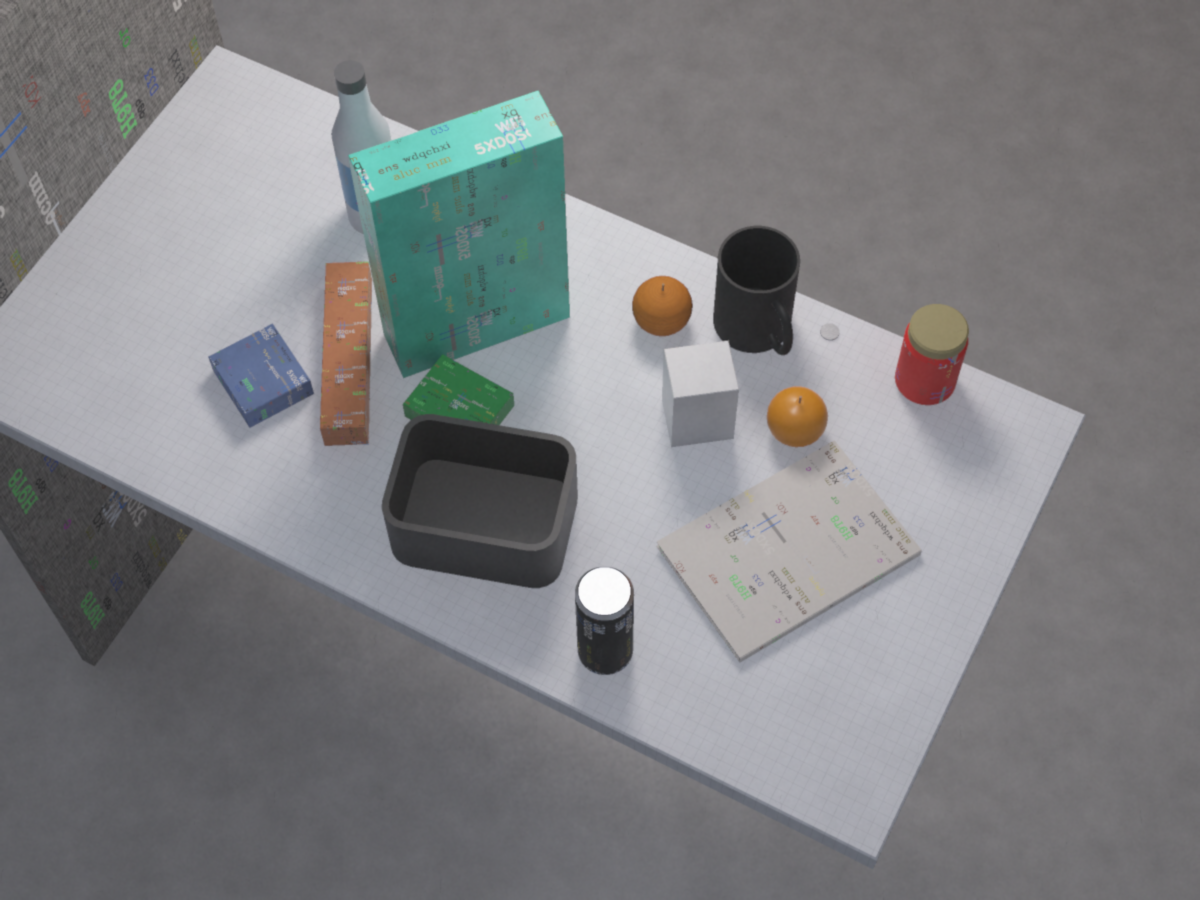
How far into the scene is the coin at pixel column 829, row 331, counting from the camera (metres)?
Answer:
Its depth is about 1.96 m.
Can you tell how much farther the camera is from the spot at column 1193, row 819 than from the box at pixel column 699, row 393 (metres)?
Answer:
Something like 0.62 m.
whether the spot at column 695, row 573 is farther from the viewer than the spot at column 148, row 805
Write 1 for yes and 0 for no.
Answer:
0
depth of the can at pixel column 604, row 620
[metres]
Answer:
About 1.66 m.
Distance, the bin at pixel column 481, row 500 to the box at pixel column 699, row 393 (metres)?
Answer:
Best guess: 0.24 m.
